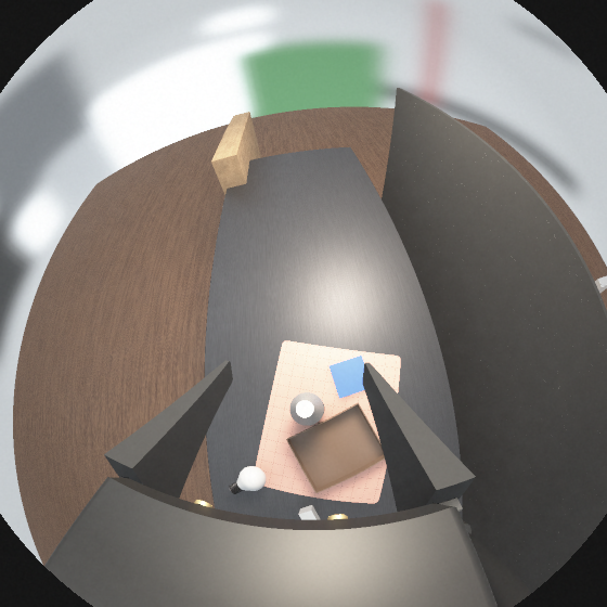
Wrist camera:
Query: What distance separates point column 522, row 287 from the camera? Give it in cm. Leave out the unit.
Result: 38
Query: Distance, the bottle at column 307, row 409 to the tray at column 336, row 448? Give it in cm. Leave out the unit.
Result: 17
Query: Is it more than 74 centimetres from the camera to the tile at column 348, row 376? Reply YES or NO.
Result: NO
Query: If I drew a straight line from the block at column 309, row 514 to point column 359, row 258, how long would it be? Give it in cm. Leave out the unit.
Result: 65
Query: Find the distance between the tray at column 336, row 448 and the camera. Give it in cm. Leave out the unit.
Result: 42
